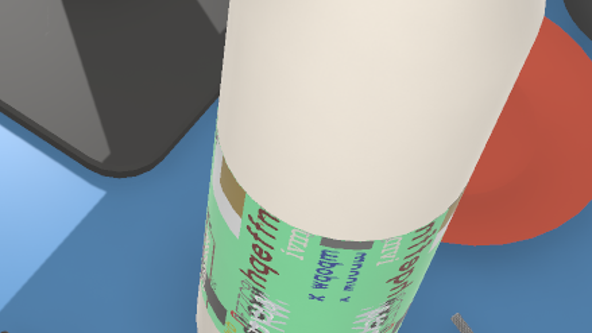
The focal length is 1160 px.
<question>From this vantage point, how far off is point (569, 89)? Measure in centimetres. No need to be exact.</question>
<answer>60 centimeters</answer>
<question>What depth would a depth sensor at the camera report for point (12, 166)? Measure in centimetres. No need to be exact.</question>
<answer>55 centimeters</answer>
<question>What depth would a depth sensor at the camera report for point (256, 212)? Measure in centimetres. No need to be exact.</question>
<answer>38 centimeters</answer>
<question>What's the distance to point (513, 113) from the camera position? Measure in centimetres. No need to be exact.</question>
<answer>59 centimeters</answer>
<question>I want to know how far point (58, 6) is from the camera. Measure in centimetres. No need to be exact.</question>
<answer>59 centimeters</answer>
